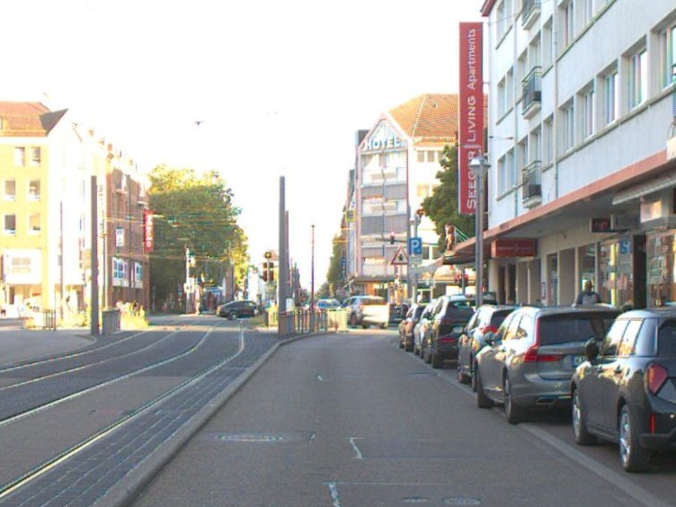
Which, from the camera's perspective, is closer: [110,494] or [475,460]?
[110,494]

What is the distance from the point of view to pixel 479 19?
201ft

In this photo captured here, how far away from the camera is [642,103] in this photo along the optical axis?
106 feet

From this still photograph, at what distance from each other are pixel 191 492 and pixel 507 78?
144 ft

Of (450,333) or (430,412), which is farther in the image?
(450,333)

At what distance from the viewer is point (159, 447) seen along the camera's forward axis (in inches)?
570

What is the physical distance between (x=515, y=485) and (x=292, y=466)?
2357 millimetres

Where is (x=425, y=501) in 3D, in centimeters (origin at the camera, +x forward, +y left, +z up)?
(1138, -69, -186)

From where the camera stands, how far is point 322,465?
13.7m

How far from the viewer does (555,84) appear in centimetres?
4241

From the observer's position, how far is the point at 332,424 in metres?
18.3

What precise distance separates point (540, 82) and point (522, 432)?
31287mm

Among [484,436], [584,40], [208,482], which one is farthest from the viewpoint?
[584,40]

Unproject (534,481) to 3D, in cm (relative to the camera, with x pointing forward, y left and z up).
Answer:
(1259, -172, -190)

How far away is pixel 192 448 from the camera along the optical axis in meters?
15.2

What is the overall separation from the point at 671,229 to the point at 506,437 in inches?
505

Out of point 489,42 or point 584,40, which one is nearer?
point 584,40

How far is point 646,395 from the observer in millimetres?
12893

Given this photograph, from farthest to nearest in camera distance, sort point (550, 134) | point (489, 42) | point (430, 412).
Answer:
point (489, 42) → point (550, 134) → point (430, 412)

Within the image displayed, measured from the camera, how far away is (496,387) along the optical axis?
66.6 feet

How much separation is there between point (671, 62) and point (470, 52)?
30.7m

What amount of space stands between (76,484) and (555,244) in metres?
32.7

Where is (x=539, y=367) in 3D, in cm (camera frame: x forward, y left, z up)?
(1815, -253, -136)
